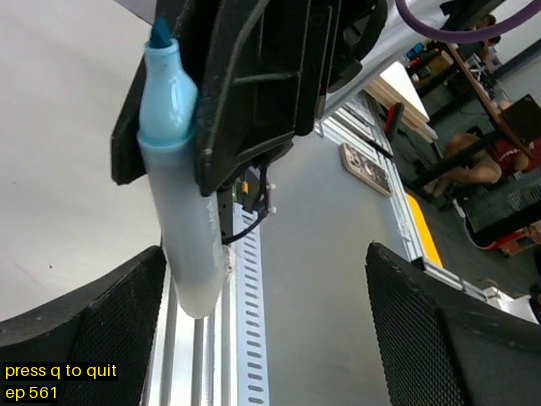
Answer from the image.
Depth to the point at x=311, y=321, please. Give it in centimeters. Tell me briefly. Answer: Around 51.8 cm.
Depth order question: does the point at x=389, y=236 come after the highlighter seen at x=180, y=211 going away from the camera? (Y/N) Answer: Y
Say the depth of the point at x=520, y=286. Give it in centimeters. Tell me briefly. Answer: 434.3 cm, roughly.
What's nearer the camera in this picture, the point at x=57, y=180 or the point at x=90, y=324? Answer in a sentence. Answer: The point at x=90, y=324 sits closer.
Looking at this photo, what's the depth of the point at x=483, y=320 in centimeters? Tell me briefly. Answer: Estimated at 8.1 cm.
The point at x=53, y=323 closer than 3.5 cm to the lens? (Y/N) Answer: N
